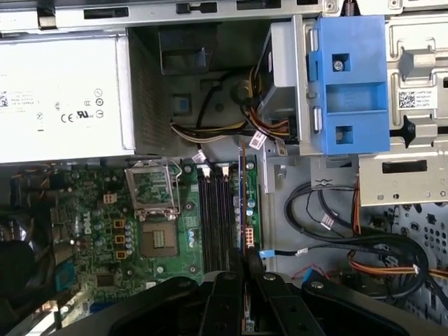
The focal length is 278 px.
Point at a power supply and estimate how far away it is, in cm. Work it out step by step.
Pixel: (62, 105)
Endpoints: (82, 33), (88, 156)
Size in the image = √((88 − 82)² + (156 − 33)²) = 123 px
Physical size ≈ 7.9 cm
Distance from the camera = focal length × physical size ÷ size in the image = 278 × 7.9 ÷ 123 = 17.9 cm
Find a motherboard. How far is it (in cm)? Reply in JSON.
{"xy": [82, 223], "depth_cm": 32.6}
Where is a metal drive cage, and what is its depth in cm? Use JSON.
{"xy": [417, 98], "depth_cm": 17.4}
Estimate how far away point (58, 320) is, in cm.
33.1
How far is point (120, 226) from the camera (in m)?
0.318
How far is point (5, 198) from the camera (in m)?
0.251
